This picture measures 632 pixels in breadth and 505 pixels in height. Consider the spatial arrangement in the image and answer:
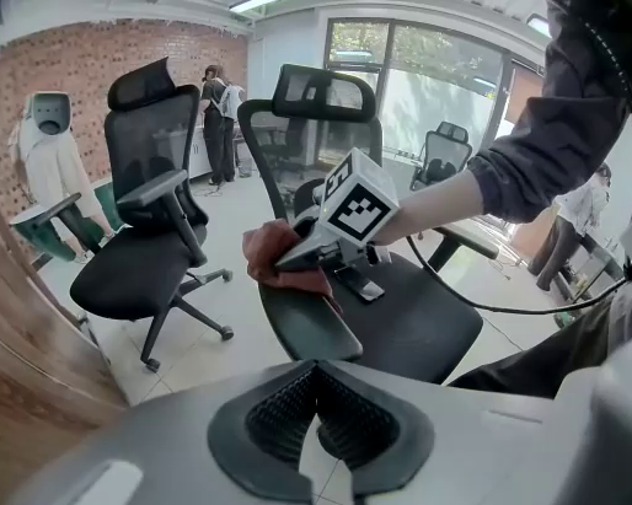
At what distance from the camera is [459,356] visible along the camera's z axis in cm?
35.4

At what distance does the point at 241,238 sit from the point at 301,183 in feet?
3.447

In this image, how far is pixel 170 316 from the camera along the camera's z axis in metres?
0.813

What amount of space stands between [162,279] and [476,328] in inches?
37.86

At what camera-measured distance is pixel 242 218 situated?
1710 mm

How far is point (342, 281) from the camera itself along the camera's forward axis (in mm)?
580

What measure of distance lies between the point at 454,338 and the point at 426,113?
307.7 centimetres

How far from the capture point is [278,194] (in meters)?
0.518

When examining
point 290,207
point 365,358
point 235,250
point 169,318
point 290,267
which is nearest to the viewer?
point 290,267

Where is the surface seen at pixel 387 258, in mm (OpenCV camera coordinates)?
(115, 9, 284)

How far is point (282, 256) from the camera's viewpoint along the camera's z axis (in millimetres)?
275

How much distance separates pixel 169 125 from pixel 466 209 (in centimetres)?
92.5

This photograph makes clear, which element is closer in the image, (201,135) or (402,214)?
(402,214)

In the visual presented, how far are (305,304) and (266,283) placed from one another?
0.080 meters

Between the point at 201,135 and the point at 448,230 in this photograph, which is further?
the point at 201,135

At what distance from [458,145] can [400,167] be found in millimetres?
702

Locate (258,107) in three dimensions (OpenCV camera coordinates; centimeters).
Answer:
(-15.9, -41.5, 44.8)

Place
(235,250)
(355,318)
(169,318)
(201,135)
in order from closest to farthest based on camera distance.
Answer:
(355,318)
(169,318)
(235,250)
(201,135)

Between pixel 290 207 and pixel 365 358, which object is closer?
pixel 365 358

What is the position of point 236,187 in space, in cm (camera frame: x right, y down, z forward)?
(-107.4, -90.6, 237.5)

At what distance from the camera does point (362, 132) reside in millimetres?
609

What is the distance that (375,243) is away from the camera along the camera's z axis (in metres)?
0.265

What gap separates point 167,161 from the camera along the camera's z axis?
1.903 feet
